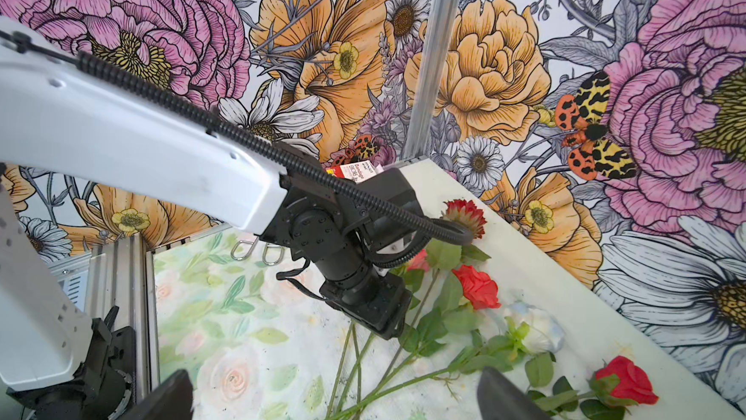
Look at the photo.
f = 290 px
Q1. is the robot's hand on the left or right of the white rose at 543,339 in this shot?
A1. left

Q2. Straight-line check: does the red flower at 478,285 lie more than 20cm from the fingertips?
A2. yes

